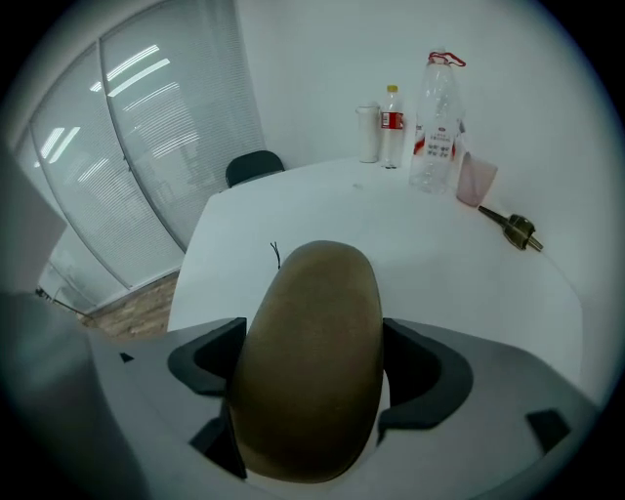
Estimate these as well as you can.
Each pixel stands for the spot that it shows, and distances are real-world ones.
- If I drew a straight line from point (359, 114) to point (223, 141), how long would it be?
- approx. 101.8 centimeters
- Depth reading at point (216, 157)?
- approx. 91.5 centimeters
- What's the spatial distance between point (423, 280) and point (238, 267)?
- approx. 23.4 centimeters
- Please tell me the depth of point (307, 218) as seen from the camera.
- approx. 25.4 centimeters
